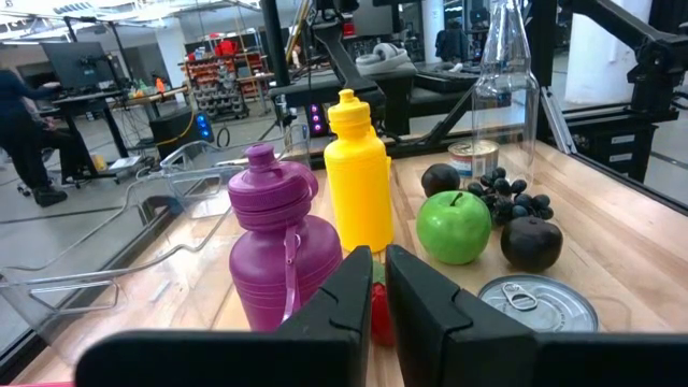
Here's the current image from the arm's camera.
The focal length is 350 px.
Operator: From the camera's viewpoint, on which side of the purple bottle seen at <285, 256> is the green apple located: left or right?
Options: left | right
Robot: right
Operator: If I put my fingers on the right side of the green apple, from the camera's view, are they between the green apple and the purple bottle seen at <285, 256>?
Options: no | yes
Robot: no
